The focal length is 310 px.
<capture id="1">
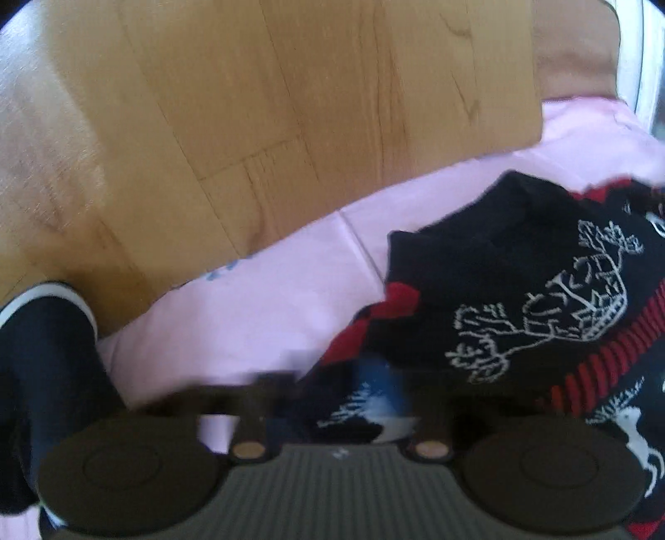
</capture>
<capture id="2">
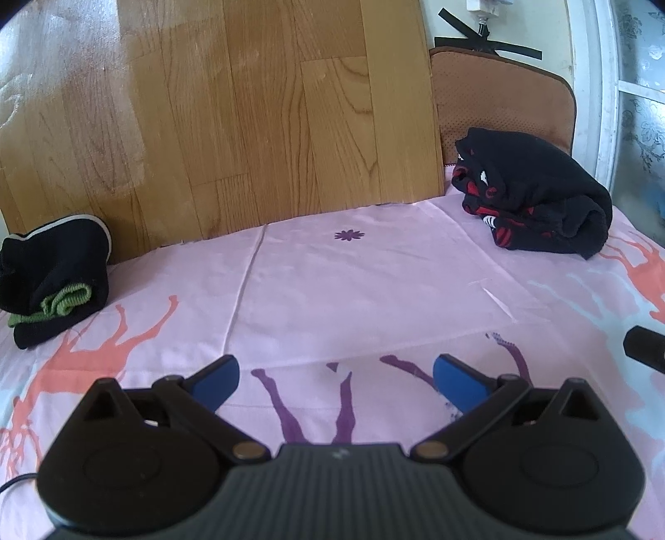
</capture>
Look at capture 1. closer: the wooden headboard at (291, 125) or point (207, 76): point (207, 76)
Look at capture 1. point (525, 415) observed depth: 7 cm
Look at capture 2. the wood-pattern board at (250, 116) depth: 37 cm
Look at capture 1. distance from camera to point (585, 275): 12 cm
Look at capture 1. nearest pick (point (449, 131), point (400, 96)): point (400, 96)
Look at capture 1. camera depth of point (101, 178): 19 cm
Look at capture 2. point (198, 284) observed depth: 31 cm
